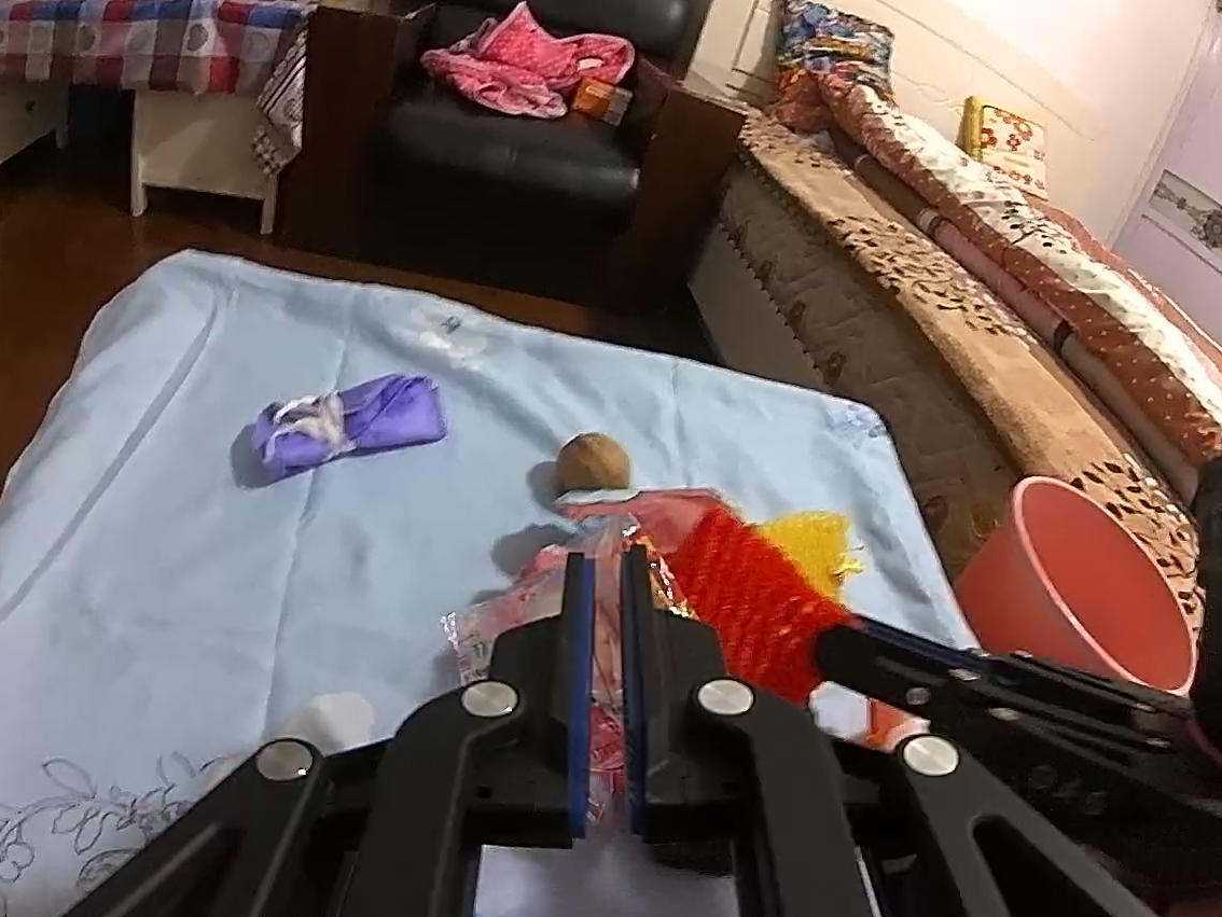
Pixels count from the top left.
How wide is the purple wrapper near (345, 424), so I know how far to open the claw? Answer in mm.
31
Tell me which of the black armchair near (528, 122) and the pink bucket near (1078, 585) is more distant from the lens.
black armchair
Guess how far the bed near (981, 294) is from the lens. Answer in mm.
895
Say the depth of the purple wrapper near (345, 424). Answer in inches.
11.7
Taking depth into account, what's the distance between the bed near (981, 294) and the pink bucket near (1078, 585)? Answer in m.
0.559
